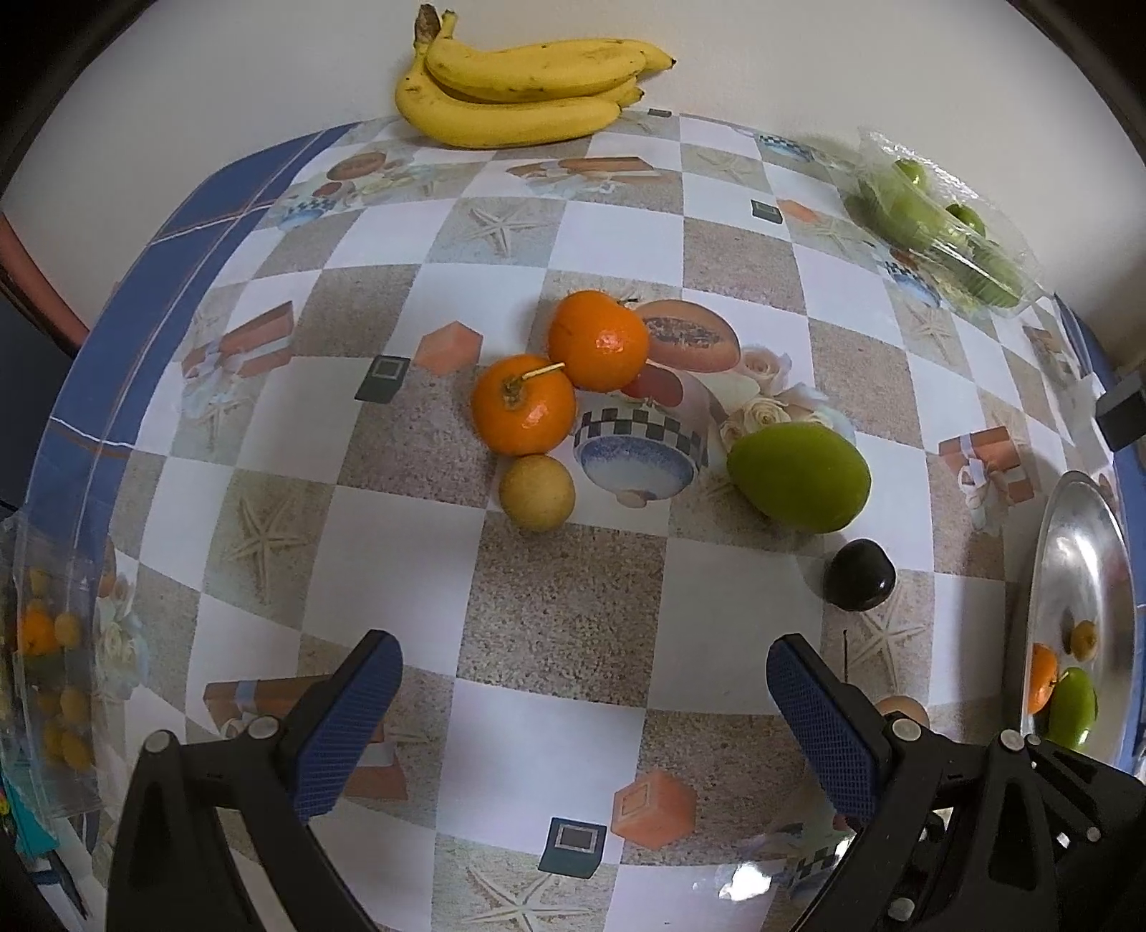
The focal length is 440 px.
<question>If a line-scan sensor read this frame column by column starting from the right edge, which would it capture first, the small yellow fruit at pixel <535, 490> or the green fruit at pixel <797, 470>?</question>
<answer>The green fruit.</answer>
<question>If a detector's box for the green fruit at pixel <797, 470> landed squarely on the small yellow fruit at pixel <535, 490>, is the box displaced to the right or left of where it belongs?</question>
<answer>Left.</answer>
